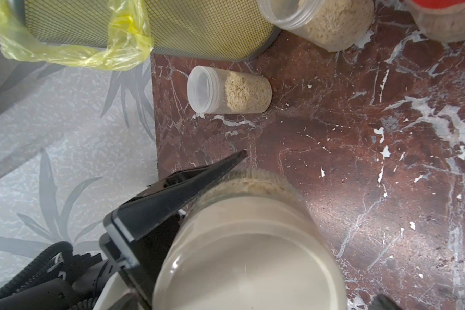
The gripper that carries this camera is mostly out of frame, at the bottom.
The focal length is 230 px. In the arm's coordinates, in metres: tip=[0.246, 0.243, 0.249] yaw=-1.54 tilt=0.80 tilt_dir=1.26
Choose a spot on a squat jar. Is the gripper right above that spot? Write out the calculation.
Squat jar: at (247, 278)
Going straight down, the gripper lands at: (254, 303)
Offset right in the image ~ -0.003 m
Offset up in the image ~ 0.010 m
Image right, in the arm's axes = (cos(yaw), sin(yaw)) = (cos(-1.54), sin(-1.54)) = (0.031, -1.000)
Image up, in the arm's axes = (-sin(yaw), cos(yaw)) = (1.000, 0.031)
Move = offset right * image right + offset up * image up = -0.003 * (0.031, -1.000) + 0.010 * (1.000, 0.031) = (0.010, 0.003) m
New position = tip + move = (0.246, 0.243) + (0.010, 0.003) = (0.256, 0.246) m
Length of the move = sqrt(0.010**2 + 0.003**2) = 0.010 m
Lined up (within 0.02 m)? 0.010 < 0.02, so yes
